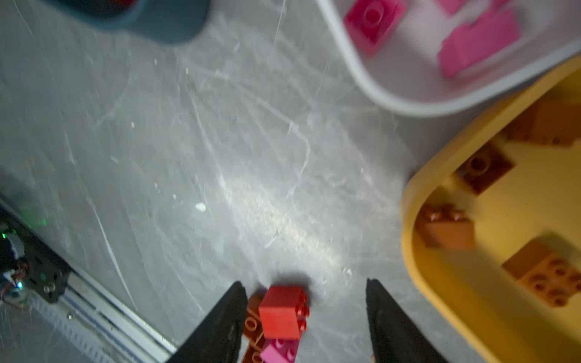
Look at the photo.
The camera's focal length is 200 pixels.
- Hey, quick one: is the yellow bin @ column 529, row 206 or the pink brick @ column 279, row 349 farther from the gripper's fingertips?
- the yellow bin
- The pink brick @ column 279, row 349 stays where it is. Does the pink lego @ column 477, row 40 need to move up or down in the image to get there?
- down
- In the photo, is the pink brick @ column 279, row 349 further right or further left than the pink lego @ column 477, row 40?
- left
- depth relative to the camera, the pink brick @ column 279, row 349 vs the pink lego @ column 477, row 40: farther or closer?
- farther
